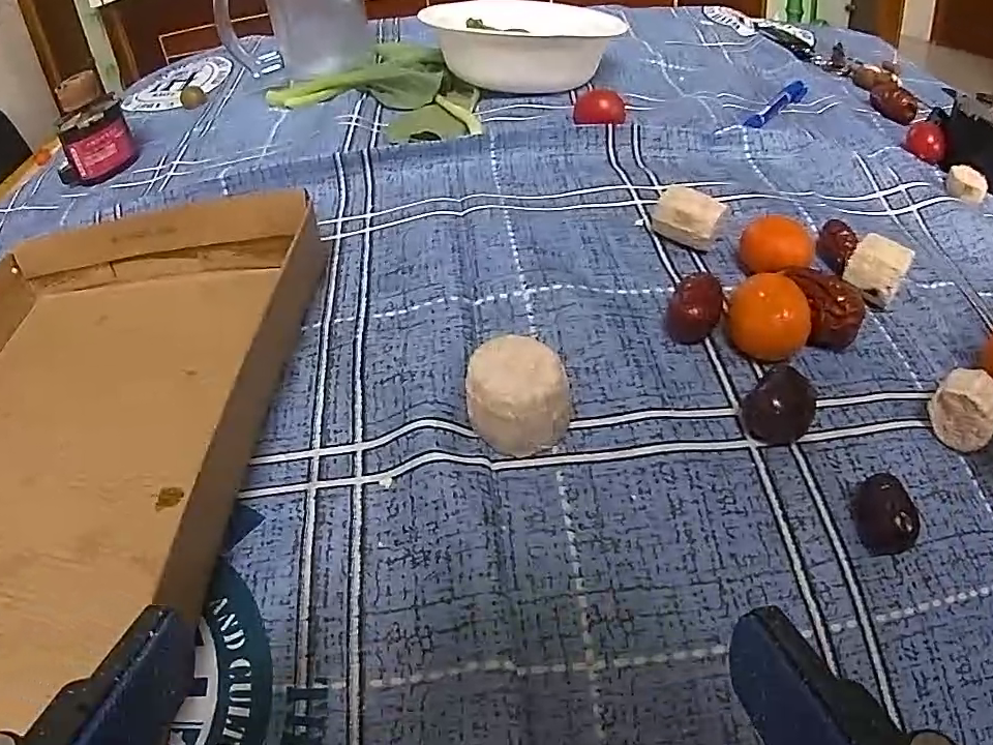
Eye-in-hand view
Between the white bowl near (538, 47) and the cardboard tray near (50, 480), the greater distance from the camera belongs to the white bowl.
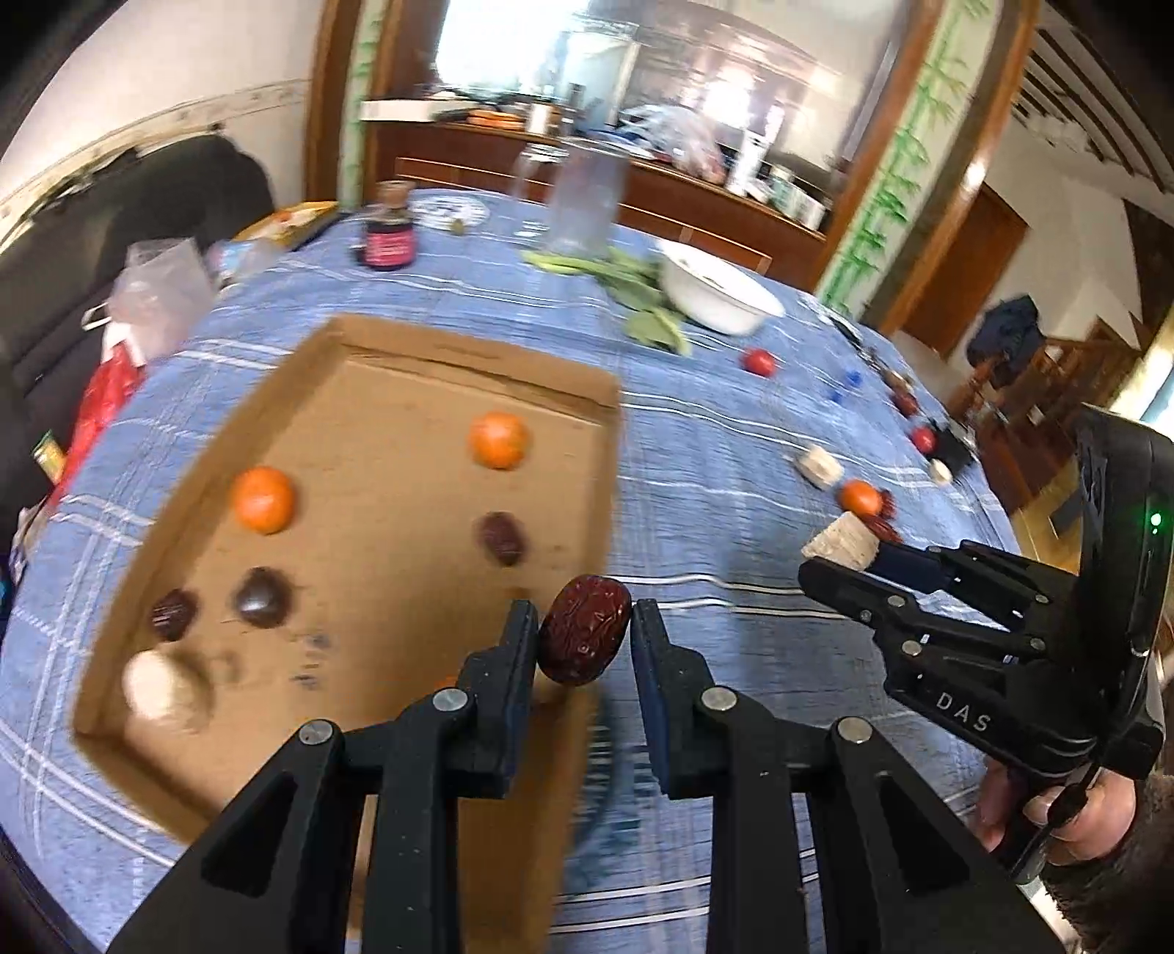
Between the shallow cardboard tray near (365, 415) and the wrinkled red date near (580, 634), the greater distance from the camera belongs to the shallow cardboard tray.
